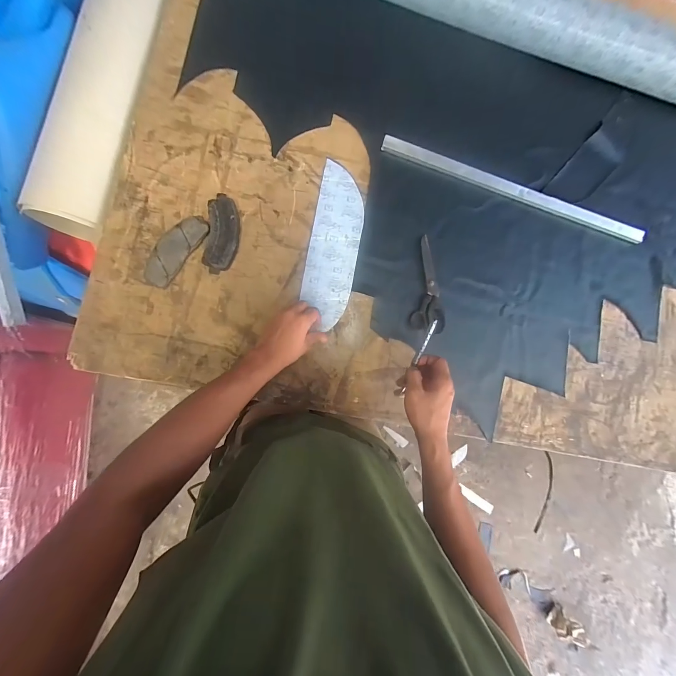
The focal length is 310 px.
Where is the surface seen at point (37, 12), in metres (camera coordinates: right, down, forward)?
(-0.533, -0.577, 0.546)

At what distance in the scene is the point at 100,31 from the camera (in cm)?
57.6

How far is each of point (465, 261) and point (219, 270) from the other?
48.5 centimetres

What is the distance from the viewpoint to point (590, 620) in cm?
159.8

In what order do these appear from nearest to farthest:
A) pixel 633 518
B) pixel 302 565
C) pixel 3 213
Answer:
pixel 302 565, pixel 3 213, pixel 633 518

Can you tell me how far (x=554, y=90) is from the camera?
0.764 metres

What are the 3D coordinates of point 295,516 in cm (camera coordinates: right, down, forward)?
(-3.6, 15.1, 26.1)

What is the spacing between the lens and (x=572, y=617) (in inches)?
60.16

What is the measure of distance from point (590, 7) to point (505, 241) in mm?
491

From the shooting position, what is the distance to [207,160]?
583 mm

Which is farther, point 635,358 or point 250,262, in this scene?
point 635,358

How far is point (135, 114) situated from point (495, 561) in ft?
6.870

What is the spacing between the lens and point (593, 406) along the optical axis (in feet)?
2.160

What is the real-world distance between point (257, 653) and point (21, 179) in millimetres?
779

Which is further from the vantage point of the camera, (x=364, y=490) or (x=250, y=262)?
(x=250, y=262)

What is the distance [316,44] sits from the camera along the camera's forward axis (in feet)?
1.870

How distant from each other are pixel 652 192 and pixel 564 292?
35.7 centimetres

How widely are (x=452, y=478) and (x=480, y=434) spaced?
0.821 feet

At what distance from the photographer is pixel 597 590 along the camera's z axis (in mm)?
1601

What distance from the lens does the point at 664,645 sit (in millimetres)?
1627

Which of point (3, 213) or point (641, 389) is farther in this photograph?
point (641, 389)

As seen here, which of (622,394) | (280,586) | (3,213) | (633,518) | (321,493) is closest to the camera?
(280,586)

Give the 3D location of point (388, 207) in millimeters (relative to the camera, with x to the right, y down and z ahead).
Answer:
(102, -264, 620)
